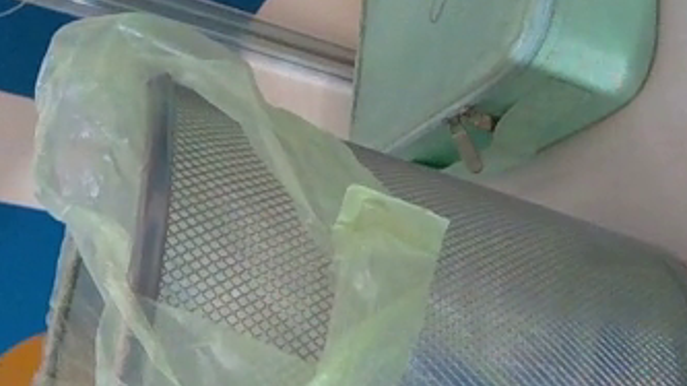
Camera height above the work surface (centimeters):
31.7
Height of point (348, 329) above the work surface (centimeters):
21.3
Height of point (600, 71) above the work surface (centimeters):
3.5
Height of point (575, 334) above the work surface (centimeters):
10.4
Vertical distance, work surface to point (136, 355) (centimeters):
27.6
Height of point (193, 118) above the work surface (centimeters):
27.0
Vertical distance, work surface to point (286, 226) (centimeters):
23.6
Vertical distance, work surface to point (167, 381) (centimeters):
26.6
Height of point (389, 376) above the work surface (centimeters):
19.7
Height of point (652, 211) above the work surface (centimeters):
0.0
